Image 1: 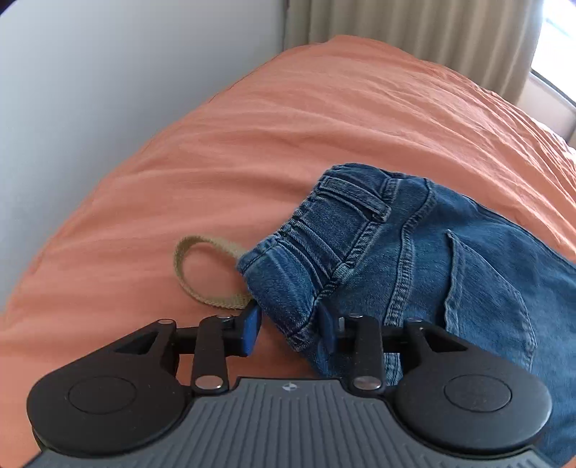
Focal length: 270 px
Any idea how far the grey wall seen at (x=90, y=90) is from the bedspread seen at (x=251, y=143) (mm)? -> 628
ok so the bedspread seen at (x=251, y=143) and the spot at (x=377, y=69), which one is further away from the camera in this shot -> spot at (x=377, y=69)
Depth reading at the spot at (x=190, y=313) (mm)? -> 185
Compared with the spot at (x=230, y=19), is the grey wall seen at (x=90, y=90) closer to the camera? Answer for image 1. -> yes
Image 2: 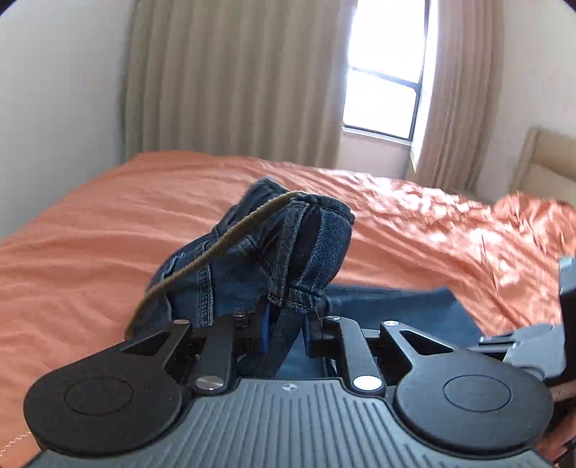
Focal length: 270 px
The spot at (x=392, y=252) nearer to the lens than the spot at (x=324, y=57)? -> yes
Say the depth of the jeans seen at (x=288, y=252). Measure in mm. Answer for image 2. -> 126
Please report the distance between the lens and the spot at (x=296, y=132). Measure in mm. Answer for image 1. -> 314
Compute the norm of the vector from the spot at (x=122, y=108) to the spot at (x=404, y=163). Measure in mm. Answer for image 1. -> 811
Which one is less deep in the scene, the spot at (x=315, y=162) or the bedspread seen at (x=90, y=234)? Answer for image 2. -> bedspread seen at (x=90, y=234)
